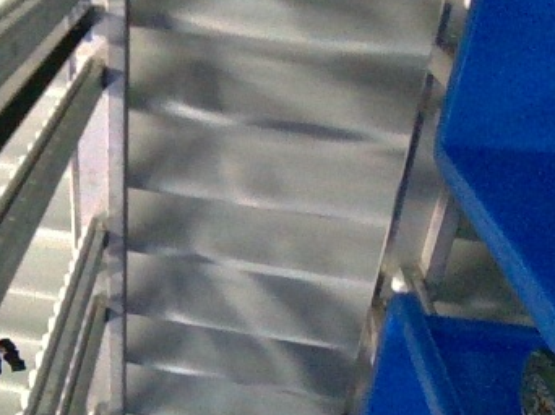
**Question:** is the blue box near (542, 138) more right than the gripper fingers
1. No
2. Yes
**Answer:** 2

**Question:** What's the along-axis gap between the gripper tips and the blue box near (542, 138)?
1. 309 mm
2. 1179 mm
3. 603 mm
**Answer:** 1

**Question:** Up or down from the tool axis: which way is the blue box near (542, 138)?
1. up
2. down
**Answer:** 2

